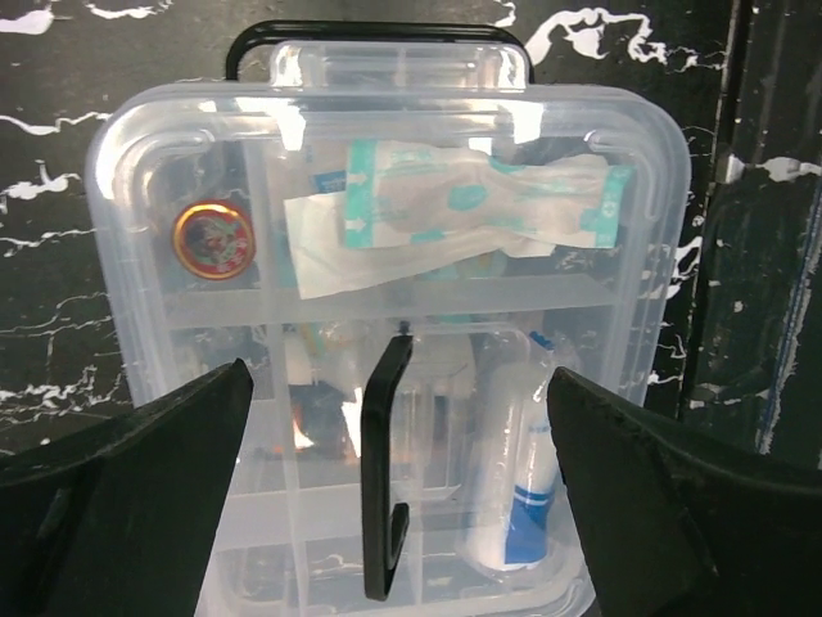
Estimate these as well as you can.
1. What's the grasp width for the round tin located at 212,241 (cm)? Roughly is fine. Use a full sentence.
Side to side, the width of the round tin located at 212,241 is about 2 cm.
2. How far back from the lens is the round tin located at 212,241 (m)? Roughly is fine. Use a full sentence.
The round tin located at 212,241 is at a depth of 0.15 m.
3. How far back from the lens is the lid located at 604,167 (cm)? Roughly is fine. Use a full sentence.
The distance from the camera to the lid located at 604,167 is 15 cm.
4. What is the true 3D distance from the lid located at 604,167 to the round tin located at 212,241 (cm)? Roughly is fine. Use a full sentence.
Taking depth into account, the lid located at 604,167 and the round tin located at 212,241 are 12 cm apart.
